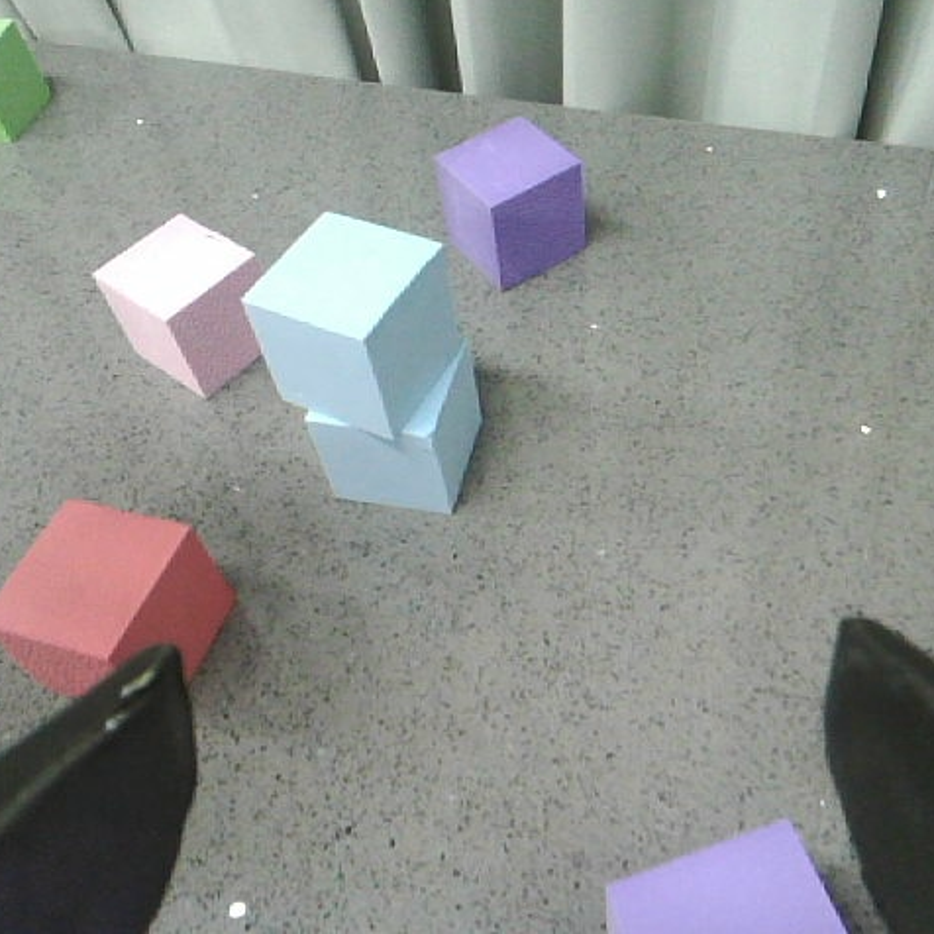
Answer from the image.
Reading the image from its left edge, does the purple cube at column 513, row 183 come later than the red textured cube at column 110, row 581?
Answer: yes
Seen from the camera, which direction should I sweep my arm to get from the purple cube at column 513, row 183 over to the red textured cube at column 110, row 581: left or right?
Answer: left
